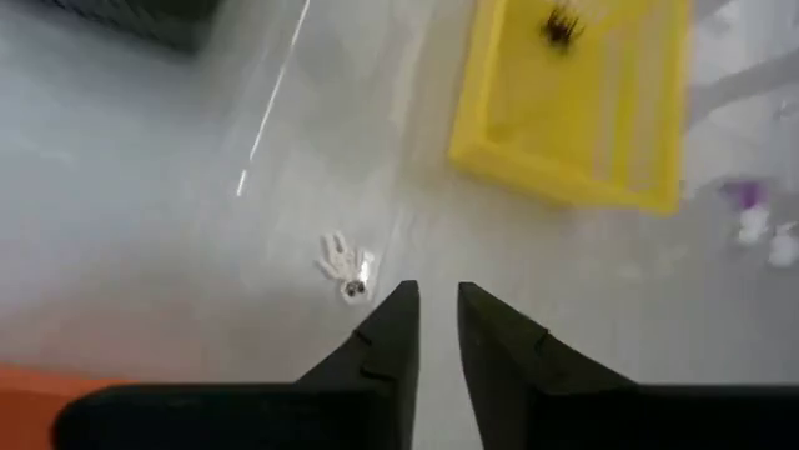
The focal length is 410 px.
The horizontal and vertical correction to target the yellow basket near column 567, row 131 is 89 millimetres right and 27 millimetres up.
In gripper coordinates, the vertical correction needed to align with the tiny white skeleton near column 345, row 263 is 26 millimetres down.
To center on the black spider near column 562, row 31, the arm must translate right.
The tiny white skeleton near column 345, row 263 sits 92 millimetres from the gripper's fingertips.
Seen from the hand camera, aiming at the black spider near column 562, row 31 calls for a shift up.
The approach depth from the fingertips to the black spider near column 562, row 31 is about 184 millimetres.
